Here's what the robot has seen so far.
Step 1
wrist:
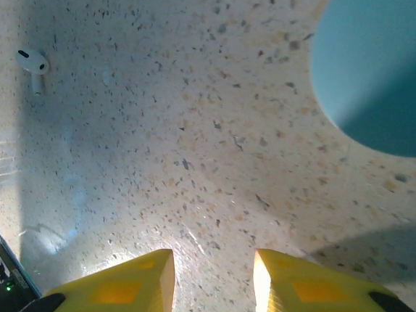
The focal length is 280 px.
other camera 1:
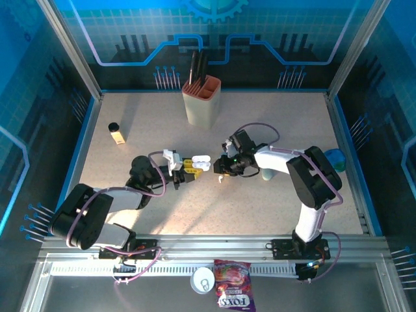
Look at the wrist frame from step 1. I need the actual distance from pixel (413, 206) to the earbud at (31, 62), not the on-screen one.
0.229 m
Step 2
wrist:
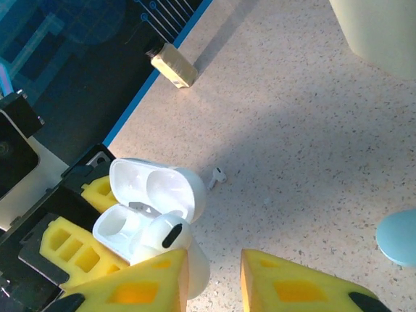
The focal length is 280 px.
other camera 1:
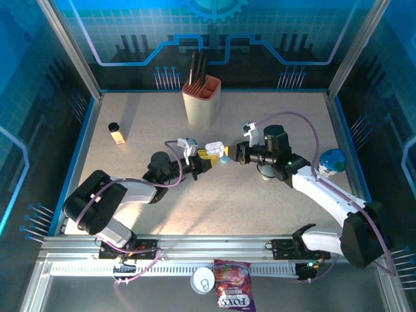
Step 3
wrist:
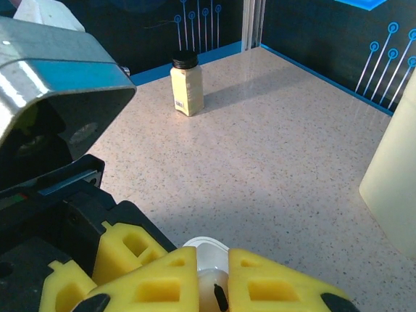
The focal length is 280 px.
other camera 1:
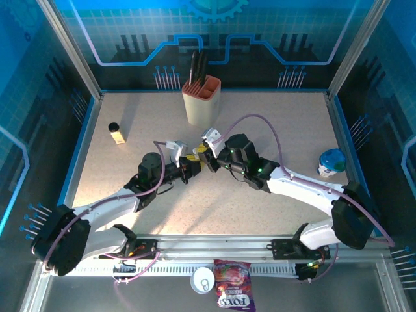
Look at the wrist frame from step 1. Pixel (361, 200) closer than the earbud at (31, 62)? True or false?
true
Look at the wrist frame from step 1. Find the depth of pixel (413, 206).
Close to 0.074 m.
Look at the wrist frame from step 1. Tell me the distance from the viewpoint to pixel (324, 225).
0.092 m, roughly.
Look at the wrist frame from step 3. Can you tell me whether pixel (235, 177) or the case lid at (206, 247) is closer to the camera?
Pretty sure it's the case lid at (206, 247).
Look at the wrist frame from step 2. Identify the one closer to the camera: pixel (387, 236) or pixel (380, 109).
Pixel (387, 236), I think.
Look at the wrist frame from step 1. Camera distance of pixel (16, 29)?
About 0.229 m from the camera.
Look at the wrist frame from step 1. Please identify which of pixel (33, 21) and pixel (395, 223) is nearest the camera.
pixel (395, 223)
